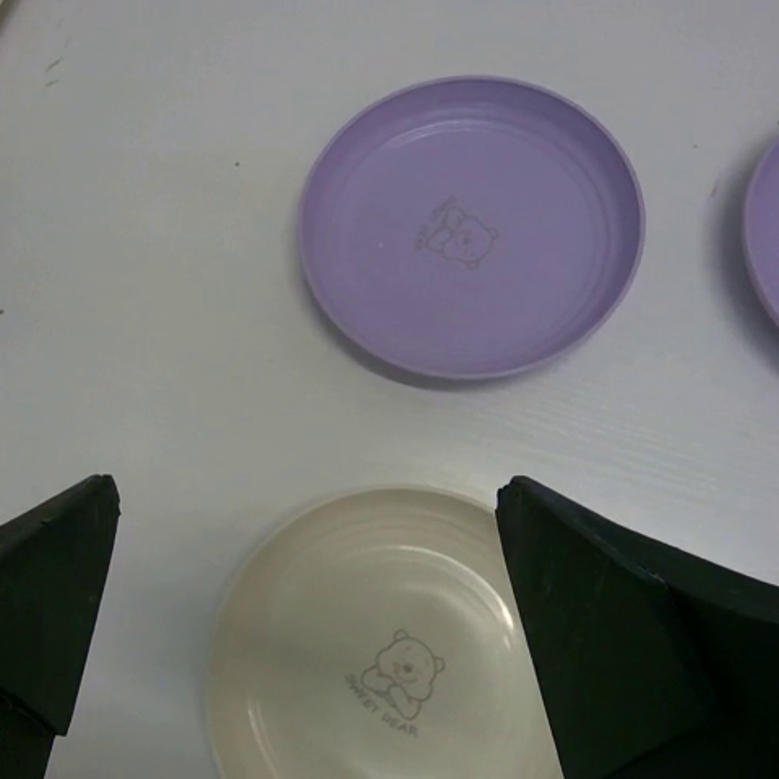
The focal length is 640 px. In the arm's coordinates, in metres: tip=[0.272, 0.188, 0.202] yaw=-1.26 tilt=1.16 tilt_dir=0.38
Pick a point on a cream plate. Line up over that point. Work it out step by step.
Cream plate: at (372, 656)
Where the gripper would land: (375, 551)
Gap right in the image ≈ -0.004 m
Gap up in the image ≈ -0.054 m
Image right, in the arm's axes = (cos(yaw), sin(yaw)) = (cos(-1.26), sin(-1.26)) = (0.306, -0.952)
Image up, in the arm's axes = (-sin(yaw), cos(yaw)) = (0.952, 0.306)
Move = gap right * image right + gap up * image up = -0.004 * (0.306, -0.952) + (-0.054) * (0.952, 0.306) = (-0.053, -0.013) m
Target = tip + move = (0.272, 0.188) + (-0.053, -0.013) = (0.219, 0.175) m
Length of the move = sqrt((-0.053)^2 + (-0.013)^2) = 0.055 m
Lined up already (within 0.02 m)? 0.055 >= 0.02, so no
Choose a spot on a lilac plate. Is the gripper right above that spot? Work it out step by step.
Lilac plate: at (473, 211)
Where the gripper would land: (375, 551)
Gap right in the image ≈ 0.069 m
Gap up in the image ≈ 0.205 m
Image right, in the arm's axes = (cos(yaw), sin(yaw)) = (cos(-1.26), sin(-1.26)) = (0.306, -0.952)
Image up, in the arm's axes = (-sin(yaw), cos(yaw)) = (0.952, 0.306)
Move = gap right * image right + gap up * image up = 0.069 * (0.306, -0.952) + 0.205 * (0.952, 0.306) = (0.216, -0.003) m
Target = tip + move = (0.272, 0.188) + (0.216, -0.003) = (0.488, 0.185) m
Length of the move = sqrt(0.216^2 + (-0.003)^2) = 0.216 m
Lined up (within 0.02 m)? 0.216 >= 0.02, so no
